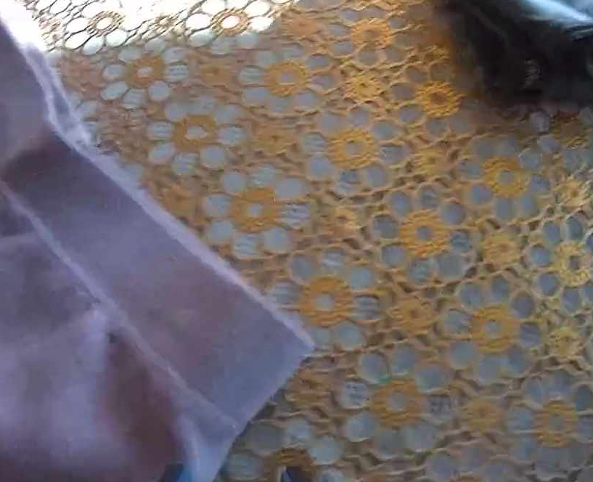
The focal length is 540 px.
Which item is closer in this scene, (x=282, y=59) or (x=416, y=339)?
(x=416, y=339)

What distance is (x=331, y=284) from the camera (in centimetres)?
22.0

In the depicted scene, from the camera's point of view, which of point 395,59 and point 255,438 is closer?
point 255,438

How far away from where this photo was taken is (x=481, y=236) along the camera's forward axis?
0.227 metres

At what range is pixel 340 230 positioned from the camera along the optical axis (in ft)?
0.748

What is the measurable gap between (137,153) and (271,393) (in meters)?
0.127

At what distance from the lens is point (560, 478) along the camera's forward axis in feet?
0.629

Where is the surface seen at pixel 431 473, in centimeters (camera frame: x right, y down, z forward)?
(5.5, 8.9, 19.4)

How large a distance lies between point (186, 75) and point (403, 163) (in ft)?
0.370

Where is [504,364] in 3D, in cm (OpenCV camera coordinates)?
(8.7, 4.8, 20.8)

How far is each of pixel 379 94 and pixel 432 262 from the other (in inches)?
3.38

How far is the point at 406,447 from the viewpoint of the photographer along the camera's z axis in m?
0.198

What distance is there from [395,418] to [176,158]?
0.148 meters

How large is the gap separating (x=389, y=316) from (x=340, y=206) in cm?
5.2

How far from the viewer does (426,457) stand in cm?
19.6

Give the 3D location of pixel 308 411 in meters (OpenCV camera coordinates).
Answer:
(0.005, 0.066, 0.203)

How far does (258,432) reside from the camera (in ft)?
0.658

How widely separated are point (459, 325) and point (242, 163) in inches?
4.58

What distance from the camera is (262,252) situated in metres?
0.225

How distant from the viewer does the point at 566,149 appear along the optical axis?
0.798 feet
